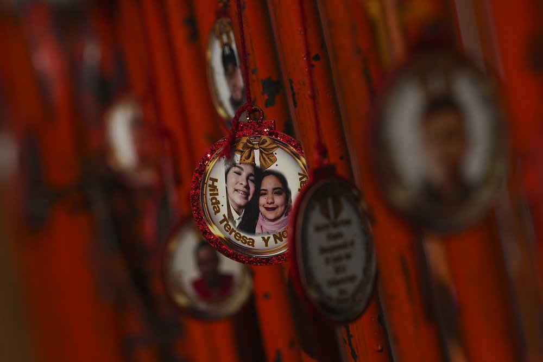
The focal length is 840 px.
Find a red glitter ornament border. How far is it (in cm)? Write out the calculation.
Pixel: (197, 188)
Edges: (222, 254), (250, 120)
Size in pixels = √((250 - 222)² + (254 - 120)²) = 137 px
Real size ≈ 7.2 cm
Depth = focal length × real size / size in pixels = 840 × 7.2 / 137 = 44.1 cm
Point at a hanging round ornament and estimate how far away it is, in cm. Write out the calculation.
Pixel: (441, 141)
Edges: (436, 50), (444, 231)
Size in pixels = √((444 - 436)² + (231 - 50)²) = 181 px
Real size ≈ 8.1 cm
Depth = focal length × real size / size in pixels = 840 × 8.1 / 181 = 37.6 cm
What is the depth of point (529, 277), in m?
0.394
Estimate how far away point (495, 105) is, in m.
0.370
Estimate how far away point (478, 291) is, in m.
0.415
